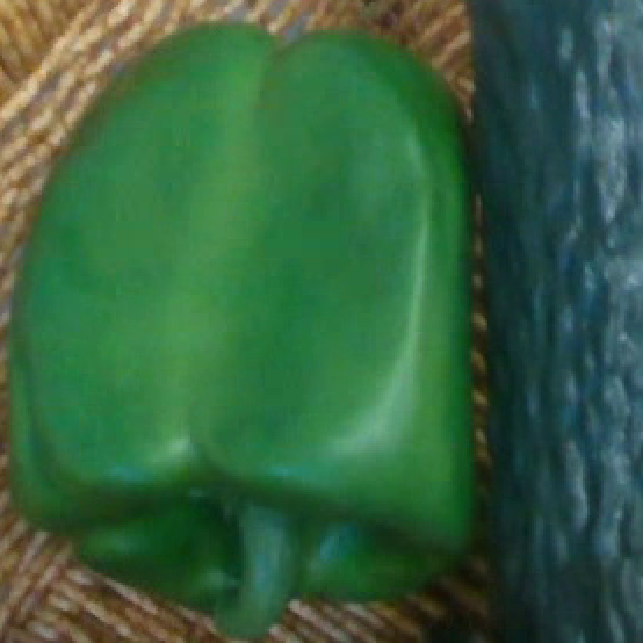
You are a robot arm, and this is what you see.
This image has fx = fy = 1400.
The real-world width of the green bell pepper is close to 6.2 cm.
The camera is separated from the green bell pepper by 18.7 cm.
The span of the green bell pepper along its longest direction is 9.1 cm.
